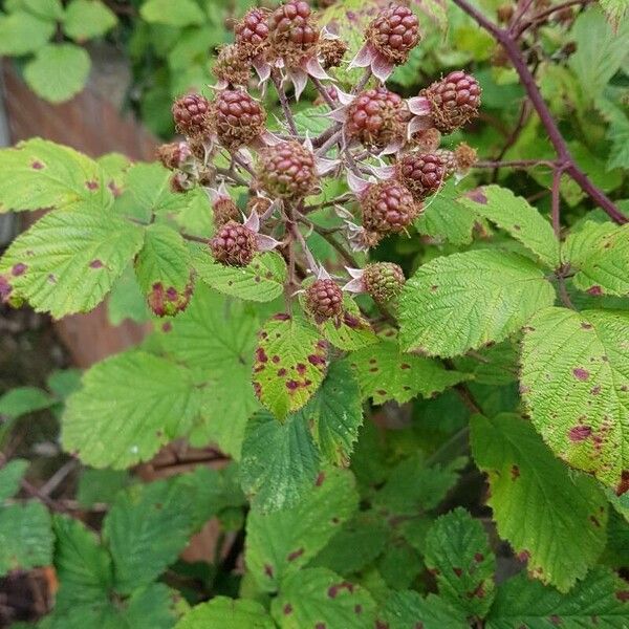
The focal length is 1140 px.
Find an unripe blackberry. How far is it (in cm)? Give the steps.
Location: (376, 117)
Endpoints: (345, 132), (404, 105)
Size in pixels = √((404 - 345)² + (132 - 105)²) = 65 px
Physical size ≈ 1.7 cm
Distance = focal length · physical size / size in pixels = 1140 · 1.7 / 65 = 29.8 cm
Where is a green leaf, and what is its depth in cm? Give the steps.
Location: (541, 500)
Endpoints: (480, 416), (585, 571)
Size in pixels = √((585 - 480)² + (571 - 416)²) = 187 px
Physical size ≈ 6.0 cm
Distance = focal length · physical size / size in pixels = 1140 · 6.0 / 187 = 36.6 cm
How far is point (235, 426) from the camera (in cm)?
43.7
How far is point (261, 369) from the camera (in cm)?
32.5
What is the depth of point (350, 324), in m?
0.337
